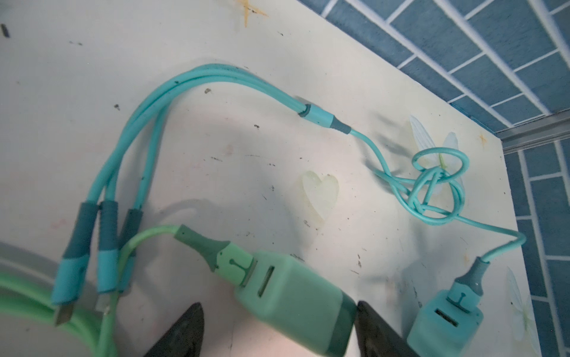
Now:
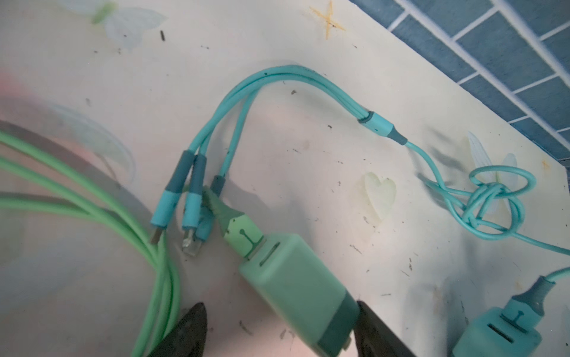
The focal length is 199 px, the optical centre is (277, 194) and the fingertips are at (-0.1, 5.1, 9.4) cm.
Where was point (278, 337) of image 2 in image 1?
out of view
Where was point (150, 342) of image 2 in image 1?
out of view
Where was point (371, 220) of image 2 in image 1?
[312, 222]
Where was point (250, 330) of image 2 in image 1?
out of view
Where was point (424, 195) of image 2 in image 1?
[370, 186]
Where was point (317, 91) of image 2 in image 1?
[244, 89]
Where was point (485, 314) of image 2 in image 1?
[433, 299]
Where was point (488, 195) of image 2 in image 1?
[430, 180]
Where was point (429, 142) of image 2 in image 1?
[374, 127]
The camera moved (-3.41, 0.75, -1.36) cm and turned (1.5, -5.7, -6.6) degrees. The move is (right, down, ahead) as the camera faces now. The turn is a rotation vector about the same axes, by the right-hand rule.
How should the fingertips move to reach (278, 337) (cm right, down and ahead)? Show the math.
Same point in image 1: out of view, so can't triangulate
Depth: about 11.0 cm
Right of the camera: about 0.1 cm
Down from the camera: about 7.3 cm
From the fingertips = (right, down, depth) - fingertips = (0.1, 7.3, 11.0) - (-0.1, 5.1, 9.4) = (0.2, 2.2, 1.6) cm
Is that point where the fingertips would close? no
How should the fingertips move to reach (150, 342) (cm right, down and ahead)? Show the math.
Same point in image 1: out of view, so can't triangulate
Depth: about 8.8 cm
Right of the camera: about -5.6 cm
Down from the camera: about 6.0 cm
From the fingertips = (right, down, depth) - fingertips = (-5.6, 6.0, 8.8) - (-0.1, 5.1, 9.4) = (-5.5, 0.9, -0.6) cm
Is that point where the fingertips would close? no
